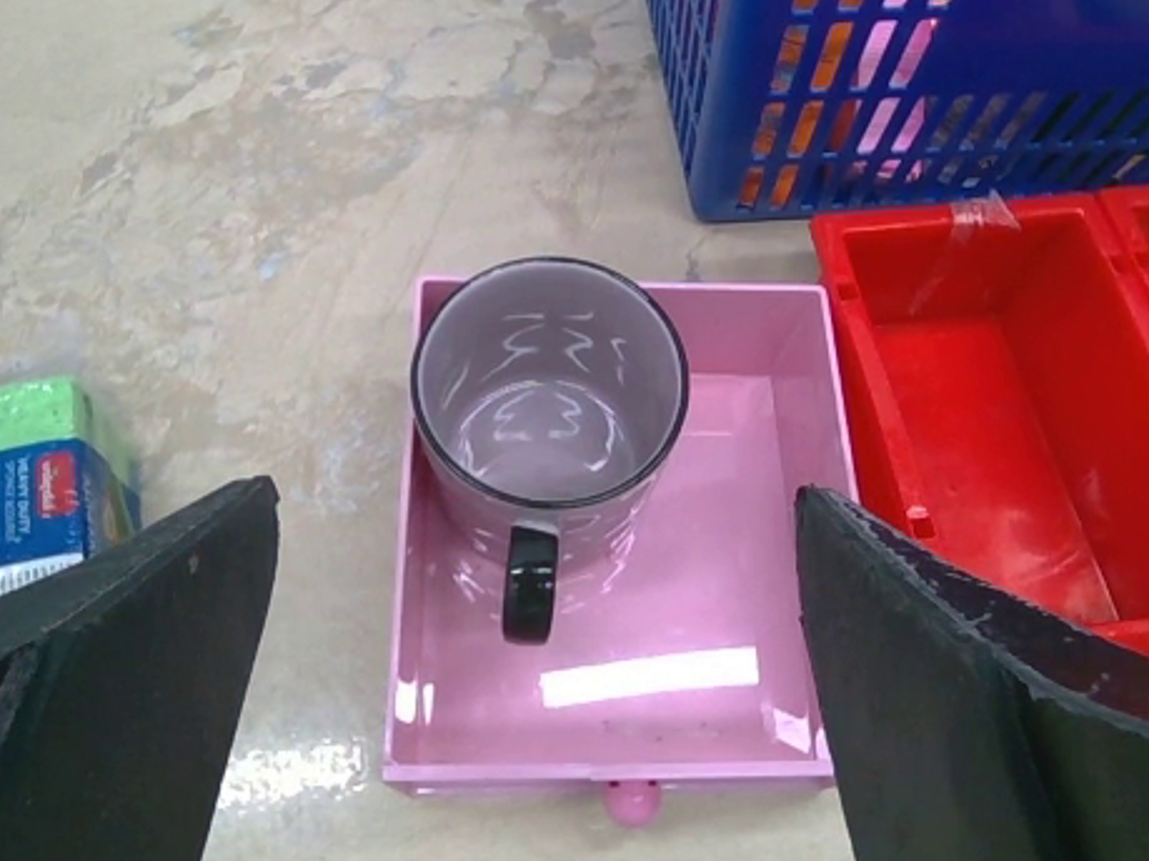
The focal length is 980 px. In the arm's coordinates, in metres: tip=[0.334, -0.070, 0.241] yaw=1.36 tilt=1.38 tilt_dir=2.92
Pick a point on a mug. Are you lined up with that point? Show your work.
Mug: at (551, 366)
Going straight down, the gripper lands at: (524, 744)
Gap right in the image ~ 0.007 m
Gap up in the image ~ 0.129 m
Image right, in the arm's axes = (cos(yaw), sin(yaw)) = (cos(1.36), sin(1.36)) = (0.209, 0.978)
Image up, in the arm's axes = (-sin(yaw), cos(yaw)) = (-0.978, 0.209)
Move = gap right * image right + gap up * image up = 0.007 * (0.209, 0.978) + 0.129 * (-0.978, 0.209) = (-0.125, 0.034) m
Target = tip + move = (0.334, -0.070) + (-0.125, 0.034) = (0.209, -0.036) m
Distance to move = sqrt((-0.125)**2 + 0.034**2) = 0.130 m
Lined up (within 0.02 m)? 0.130 >= 0.02, so no
